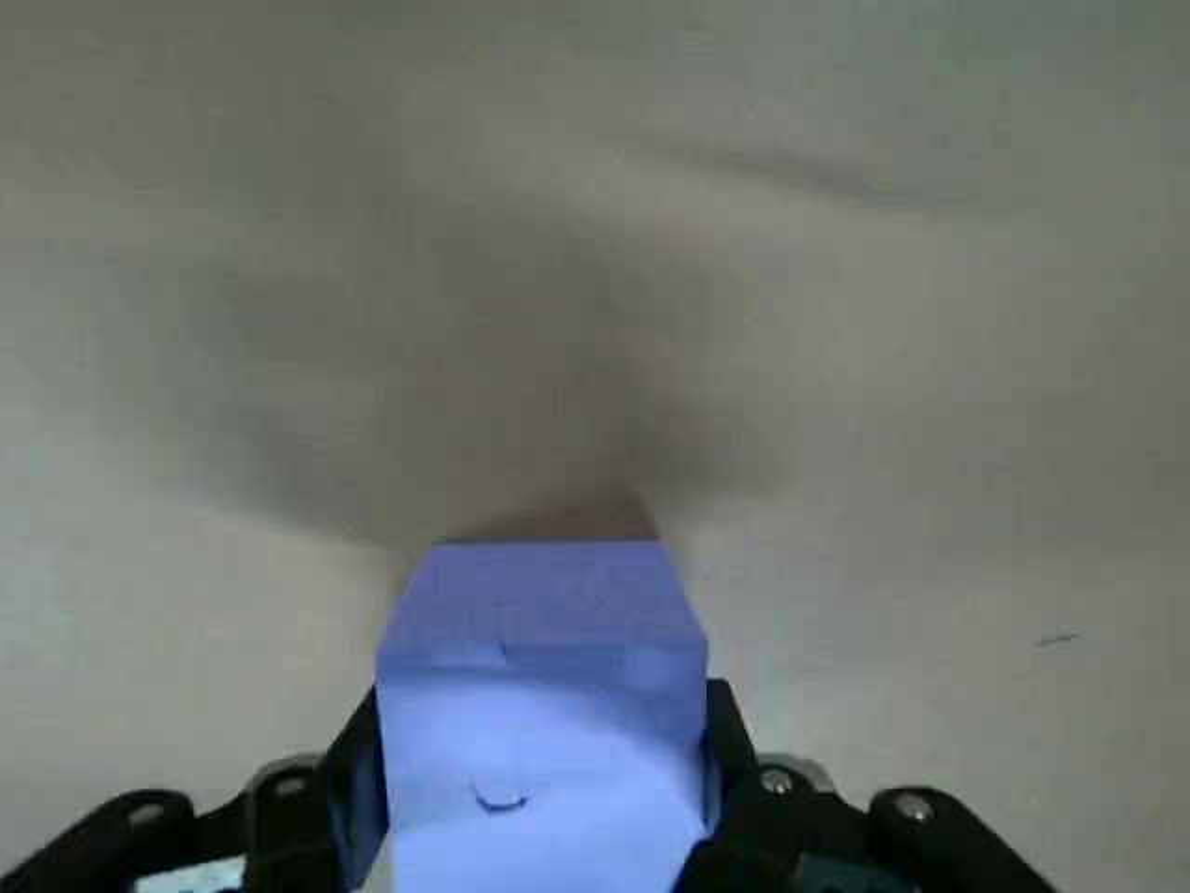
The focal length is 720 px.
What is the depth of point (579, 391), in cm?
17.7
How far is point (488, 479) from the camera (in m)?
0.179
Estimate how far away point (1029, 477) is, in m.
0.187
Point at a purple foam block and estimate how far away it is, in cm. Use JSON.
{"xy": [543, 668], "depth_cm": 12.1}
